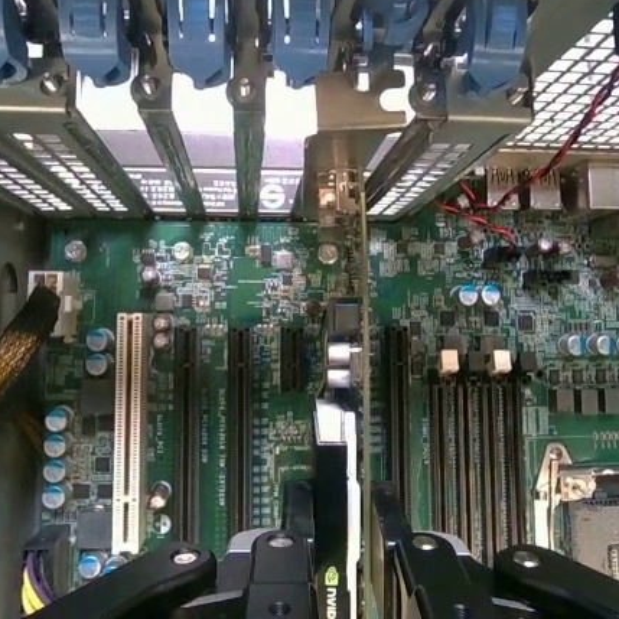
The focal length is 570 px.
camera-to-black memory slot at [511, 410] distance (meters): 0.229
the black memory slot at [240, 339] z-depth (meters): 0.220
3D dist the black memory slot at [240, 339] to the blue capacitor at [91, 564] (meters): 0.098
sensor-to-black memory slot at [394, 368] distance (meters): 0.222
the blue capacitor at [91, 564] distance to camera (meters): 0.206
